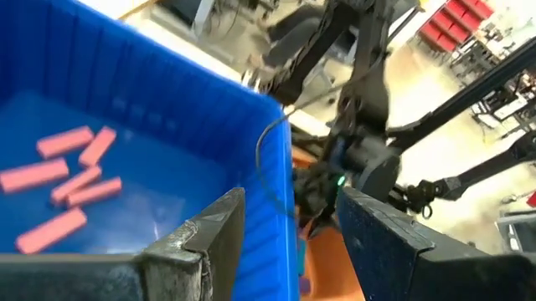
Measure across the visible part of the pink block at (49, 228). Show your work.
Actual size ≈ 3.1 cm
Endpoints: (46, 221), (56, 241)
Apparent size = √((56 - 46)² + (241 - 221)²) = 22 px
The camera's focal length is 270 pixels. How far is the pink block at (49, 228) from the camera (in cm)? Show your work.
Distance = focal length × actual size / apparent size = 270 × 3.1 / 22 = 38.0 cm
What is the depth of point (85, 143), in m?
0.452
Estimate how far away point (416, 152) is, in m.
3.195
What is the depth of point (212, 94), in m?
0.462
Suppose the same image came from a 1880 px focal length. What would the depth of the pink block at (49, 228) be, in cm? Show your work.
Distance = focal length × actual size / apparent size = 1880 × 3.1 / 22 = 264.9 cm
